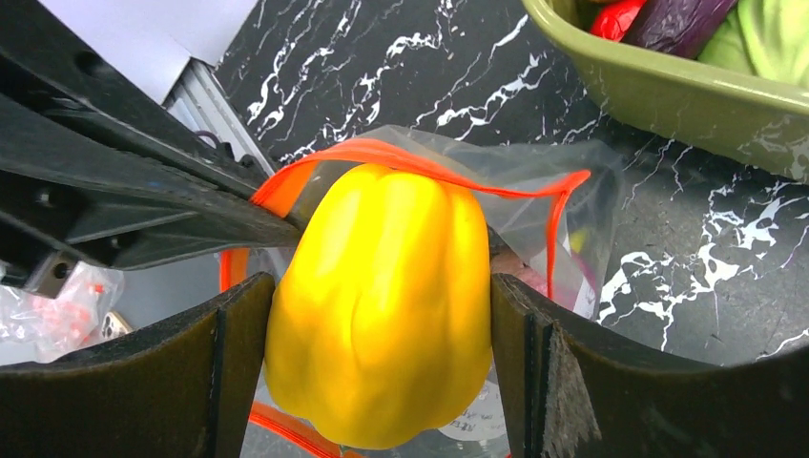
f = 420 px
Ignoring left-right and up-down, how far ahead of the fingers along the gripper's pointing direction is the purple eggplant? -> 14.9 cm
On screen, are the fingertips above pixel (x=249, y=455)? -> yes
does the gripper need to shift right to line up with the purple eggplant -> yes
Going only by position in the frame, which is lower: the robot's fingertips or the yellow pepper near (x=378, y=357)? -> the yellow pepper near (x=378, y=357)
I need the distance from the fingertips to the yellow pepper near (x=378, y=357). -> 4.4 cm
